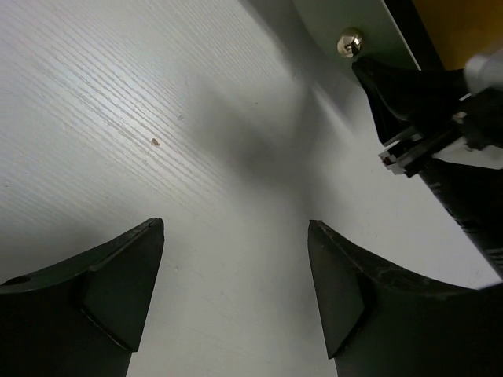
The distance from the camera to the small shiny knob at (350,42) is 25.4 centimetres.
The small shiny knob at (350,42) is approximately 2.0 centimetres in width.
